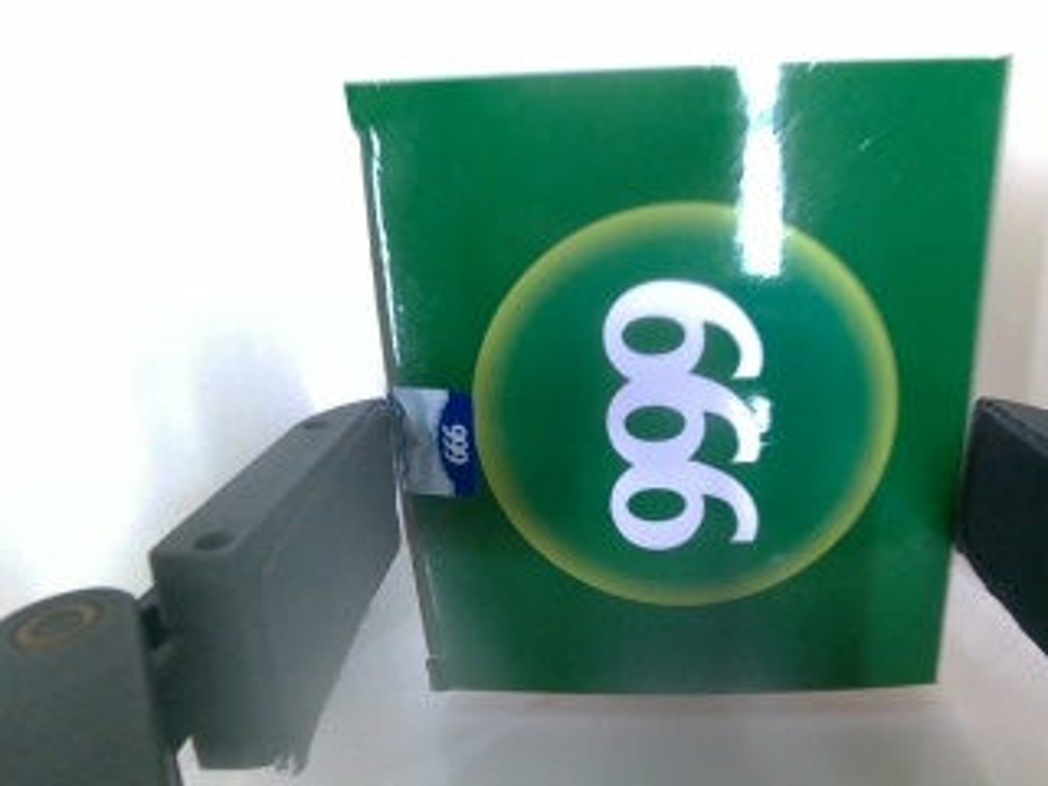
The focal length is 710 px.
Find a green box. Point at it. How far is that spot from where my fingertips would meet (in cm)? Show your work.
Where the fingertips would meet: at (670, 434), depth ≈ 11.2 cm
Green box: at (679, 240), depth ≈ 7.7 cm
Forward = object depth - fingertip depth = 7.7 - 11.2 = -3.5 cm
Right of the fingertips ≈ -0.2 cm
Down from the fingertips ≈ -2.3 cm
Straight-line distance = √(forward² + right² + down²) = √((-3.5)² + (-0.2)² + (-2.3)²) = 4.2 cm
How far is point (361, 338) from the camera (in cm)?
18.2
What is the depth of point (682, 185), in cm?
7.5
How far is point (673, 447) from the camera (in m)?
0.084
